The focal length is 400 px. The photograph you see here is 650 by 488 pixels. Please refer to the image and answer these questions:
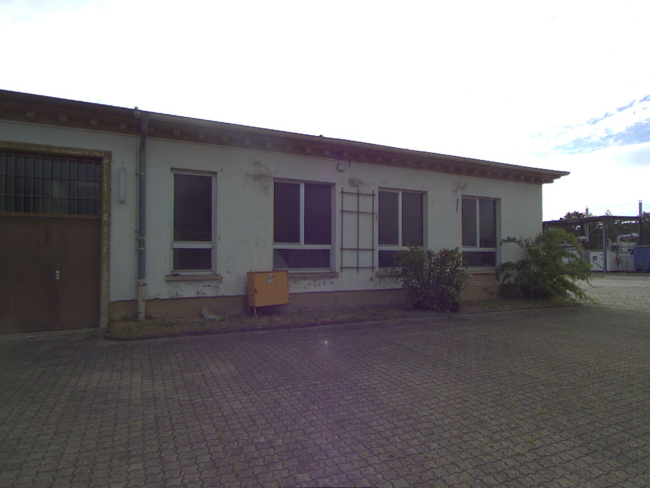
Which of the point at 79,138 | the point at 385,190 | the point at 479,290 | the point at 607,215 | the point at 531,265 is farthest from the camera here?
the point at 607,215

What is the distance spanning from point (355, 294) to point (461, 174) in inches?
196

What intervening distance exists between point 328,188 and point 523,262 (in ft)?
22.7

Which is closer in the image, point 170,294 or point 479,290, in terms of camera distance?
point 170,294

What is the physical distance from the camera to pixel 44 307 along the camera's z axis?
775 cm

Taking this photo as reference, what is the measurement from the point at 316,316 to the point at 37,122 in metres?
6.48

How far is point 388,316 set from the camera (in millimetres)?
9002

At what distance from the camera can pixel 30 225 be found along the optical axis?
7.69 m

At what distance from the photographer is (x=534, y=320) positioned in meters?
8.75

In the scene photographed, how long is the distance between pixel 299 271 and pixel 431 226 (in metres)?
4.29

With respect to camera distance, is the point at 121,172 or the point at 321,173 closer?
the point at 121,172

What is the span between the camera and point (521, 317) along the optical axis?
897 cm

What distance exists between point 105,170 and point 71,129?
92 centimetres

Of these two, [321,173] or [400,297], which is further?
[400,297]

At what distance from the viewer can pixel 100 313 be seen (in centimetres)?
796

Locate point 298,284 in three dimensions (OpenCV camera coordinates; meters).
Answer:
(-0.64, 0.94, 9.83)

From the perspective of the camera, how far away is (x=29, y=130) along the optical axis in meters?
7.59

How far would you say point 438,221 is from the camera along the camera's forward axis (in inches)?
462

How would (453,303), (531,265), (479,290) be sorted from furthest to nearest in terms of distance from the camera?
(531,265)
(479,290)
(453,303)

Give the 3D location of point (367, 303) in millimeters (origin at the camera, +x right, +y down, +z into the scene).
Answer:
(1143, 1536, 10645)

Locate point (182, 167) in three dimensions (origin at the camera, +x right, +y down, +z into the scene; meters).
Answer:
(-3.10, -1.60, 8.83)

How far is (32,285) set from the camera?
25.1 feet

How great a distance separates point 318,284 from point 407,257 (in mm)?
2316
